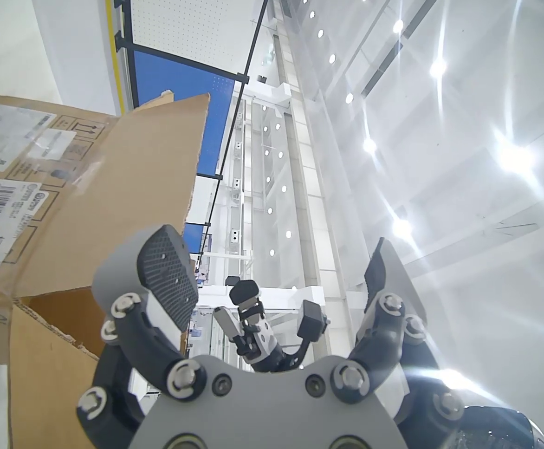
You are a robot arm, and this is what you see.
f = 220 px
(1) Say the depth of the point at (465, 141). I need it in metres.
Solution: 3.545
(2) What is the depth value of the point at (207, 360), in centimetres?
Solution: 6.3
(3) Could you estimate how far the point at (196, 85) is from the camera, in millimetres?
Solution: 2223
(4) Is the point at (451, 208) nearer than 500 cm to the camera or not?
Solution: Yes.
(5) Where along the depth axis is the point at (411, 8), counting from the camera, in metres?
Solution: 4.019
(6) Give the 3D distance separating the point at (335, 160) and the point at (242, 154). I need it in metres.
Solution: 3.409
